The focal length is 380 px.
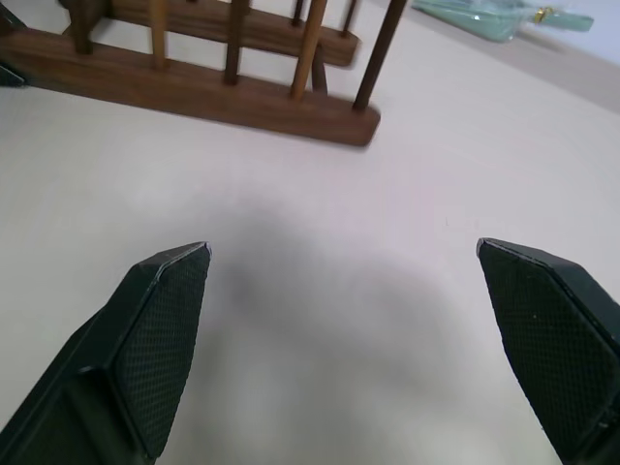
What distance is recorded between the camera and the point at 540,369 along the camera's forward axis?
0.07 m

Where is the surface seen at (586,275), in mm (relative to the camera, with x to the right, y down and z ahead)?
(52, 8, 71)

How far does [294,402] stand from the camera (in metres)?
0.12

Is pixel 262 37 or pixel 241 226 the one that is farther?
pixel 262 37

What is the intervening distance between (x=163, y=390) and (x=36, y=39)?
203 millimetres

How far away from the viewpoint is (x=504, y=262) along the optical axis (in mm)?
89

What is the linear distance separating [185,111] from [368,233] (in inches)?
4.64

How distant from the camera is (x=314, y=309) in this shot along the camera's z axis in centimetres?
14.2

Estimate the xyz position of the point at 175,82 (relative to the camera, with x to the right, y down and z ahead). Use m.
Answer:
(-0.067, -0.077, 0.196)

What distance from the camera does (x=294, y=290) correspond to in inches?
5.73

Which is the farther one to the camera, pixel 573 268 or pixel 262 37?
pixel 262 37

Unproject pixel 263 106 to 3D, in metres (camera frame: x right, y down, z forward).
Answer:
(-0.022, -0.068, 0.206)

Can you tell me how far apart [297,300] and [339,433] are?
0.152ft

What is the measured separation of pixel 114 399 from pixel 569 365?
76 millimetres

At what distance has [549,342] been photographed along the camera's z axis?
0.07m

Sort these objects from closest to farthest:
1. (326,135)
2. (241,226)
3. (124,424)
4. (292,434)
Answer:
(124,424) < (292,434) < (241,226) < (326,135)

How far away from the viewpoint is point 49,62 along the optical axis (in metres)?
0.18

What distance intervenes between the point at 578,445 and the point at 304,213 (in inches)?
5.02

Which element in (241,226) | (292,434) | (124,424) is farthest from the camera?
(241,226)

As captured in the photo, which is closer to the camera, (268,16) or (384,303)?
(384,303)

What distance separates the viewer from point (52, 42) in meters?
0.19

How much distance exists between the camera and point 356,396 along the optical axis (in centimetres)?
12.6
